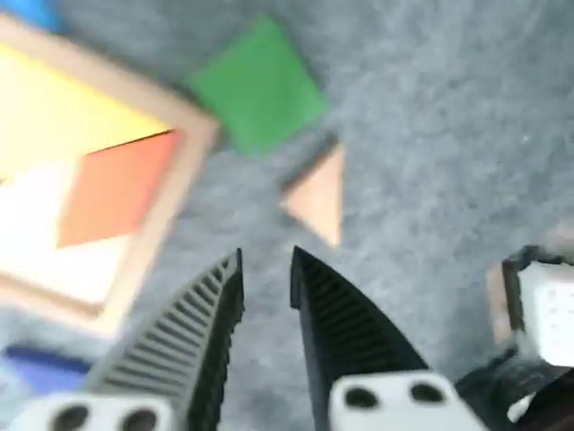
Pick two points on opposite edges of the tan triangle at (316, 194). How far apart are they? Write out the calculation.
Physical size ~ 2.3 cm
Edge pixels: (283, 194), (342, 195)
Size in the image = sqrt((342 - 283)**2 + (195 - 194)**2) = 59 px
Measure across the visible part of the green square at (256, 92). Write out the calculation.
Physical size ~ 3.6 cm
Edge pixels: (221, 121), (301, 57)
Size in the image = sqrt((301 - 221)**2 + (121 - 57)**2) = 102 px
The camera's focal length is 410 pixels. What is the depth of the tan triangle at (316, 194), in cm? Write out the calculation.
Depth = focal length * physical size / size in the image = 410 * 2.3 / 59 = 16.0 cm
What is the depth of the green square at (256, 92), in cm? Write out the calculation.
Depth = focal length * physical size / size in the image = 410 * 3.6 / 102 = 14.5 cm
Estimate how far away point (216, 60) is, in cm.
14.3
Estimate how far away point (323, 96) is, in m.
0.147
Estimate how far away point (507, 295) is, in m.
0.205
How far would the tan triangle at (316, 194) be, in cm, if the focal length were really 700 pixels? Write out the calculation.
Depth = focal length * physical size / size in the image = 700 * 2.3 / 59 = 27.3 cm
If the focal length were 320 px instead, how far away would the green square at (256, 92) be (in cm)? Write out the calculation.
Depth = focal length * physical size / size in the image = 320 * 3.6 / 102 = 11.3 cm
